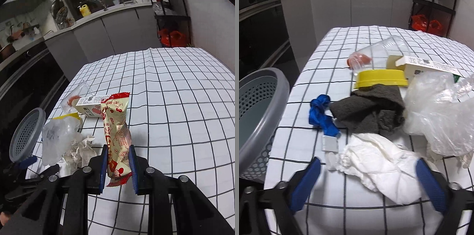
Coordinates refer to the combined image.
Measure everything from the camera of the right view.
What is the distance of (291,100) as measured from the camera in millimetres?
203

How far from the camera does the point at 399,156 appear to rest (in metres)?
0.118

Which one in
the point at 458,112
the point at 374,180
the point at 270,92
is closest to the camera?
the point at 458,112

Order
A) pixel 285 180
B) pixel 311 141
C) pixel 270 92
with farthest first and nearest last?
pixel 270 92 → pixel 311 141 → pixel 285 180

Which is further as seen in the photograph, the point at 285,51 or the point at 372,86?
the point at 285,51

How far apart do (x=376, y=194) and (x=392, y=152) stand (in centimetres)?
4.7

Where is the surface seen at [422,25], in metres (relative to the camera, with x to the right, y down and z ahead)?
(0.460, -0.688, 0.695)

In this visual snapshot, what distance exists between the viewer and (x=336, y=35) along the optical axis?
400mm

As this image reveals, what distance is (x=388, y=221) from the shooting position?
0.311ft

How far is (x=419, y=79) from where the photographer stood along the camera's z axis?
0.411ft

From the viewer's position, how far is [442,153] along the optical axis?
0.089m

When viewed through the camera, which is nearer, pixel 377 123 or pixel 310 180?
pixel 310 180

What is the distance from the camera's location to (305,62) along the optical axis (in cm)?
94.4

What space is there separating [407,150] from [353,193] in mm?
74

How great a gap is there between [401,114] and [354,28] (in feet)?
1.604

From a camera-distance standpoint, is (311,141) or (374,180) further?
(311,141)

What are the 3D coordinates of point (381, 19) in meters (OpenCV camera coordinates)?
(0.194, -0.885, 0.928)

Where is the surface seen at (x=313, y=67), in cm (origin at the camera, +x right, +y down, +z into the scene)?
(-9.6, -10.8, 26.1)

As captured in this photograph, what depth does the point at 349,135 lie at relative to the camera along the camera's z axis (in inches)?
6.30

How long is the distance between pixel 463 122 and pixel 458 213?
0.065 meters

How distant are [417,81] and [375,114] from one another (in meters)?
0.058

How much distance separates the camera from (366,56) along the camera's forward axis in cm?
19.5
